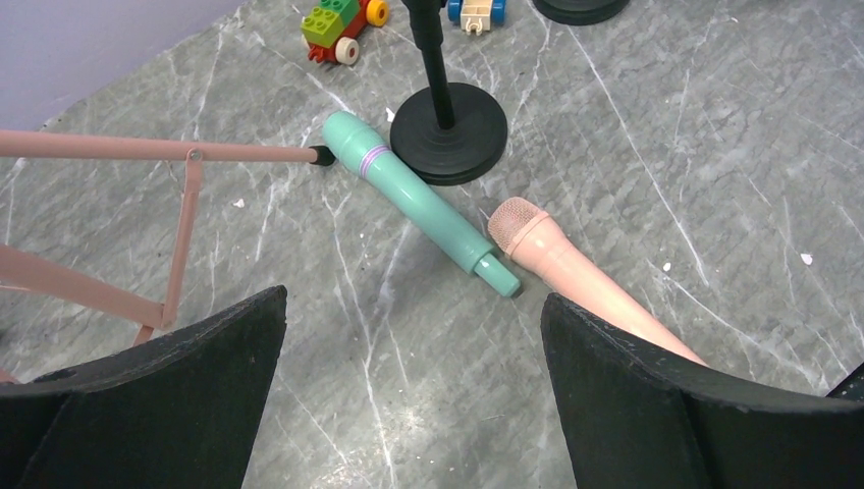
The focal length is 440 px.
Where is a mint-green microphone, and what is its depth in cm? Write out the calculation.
Pixel: (355, 143)
Endpoints: (409, 218), (434, 192)
Size in the image = √((434 - 409)² + (218 - 192)²) = 36 px
Actual size ≈ 3.1 cm
Depth = focal length × actual size / size in the image = 440 × 3.1 / 36 = 37.9 cm
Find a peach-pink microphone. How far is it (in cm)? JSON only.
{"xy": [526, 233], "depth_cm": 33.8}
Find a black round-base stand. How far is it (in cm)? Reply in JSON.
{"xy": [454, 153], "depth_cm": 41.1}
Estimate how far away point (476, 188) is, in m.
0.41
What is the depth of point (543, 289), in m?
0.36
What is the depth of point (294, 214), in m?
0.43
